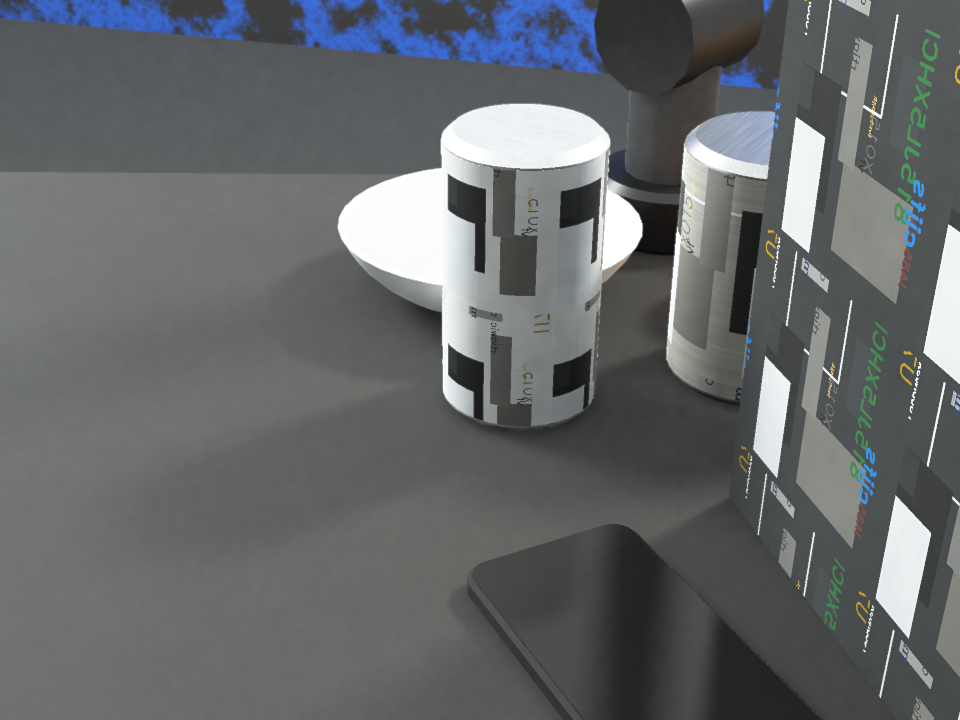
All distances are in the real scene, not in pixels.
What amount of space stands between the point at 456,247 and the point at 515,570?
135 millimetres

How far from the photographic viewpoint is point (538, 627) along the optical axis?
446 millimetres

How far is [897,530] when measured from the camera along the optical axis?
1.333ft

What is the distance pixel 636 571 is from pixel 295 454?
15.4 centimetres

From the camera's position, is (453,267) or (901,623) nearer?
(901,623)

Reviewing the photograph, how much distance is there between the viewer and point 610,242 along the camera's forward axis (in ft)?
2.240

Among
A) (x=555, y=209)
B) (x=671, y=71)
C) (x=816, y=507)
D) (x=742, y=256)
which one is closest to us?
(x=816, y=507)

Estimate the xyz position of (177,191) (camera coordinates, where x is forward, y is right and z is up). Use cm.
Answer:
(78.8, -17.6, 9.8)

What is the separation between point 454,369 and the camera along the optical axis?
1.849 feet

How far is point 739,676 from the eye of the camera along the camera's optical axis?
16.78 inches

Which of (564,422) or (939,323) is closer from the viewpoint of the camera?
(939,323)

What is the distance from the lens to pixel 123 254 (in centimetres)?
71.3

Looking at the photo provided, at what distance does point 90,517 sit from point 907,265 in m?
0.308

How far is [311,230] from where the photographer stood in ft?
2.434

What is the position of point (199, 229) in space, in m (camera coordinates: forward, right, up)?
(0.742, -0.153, 0.071)

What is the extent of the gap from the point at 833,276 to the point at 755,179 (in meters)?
0.115

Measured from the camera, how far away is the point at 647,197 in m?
0.702
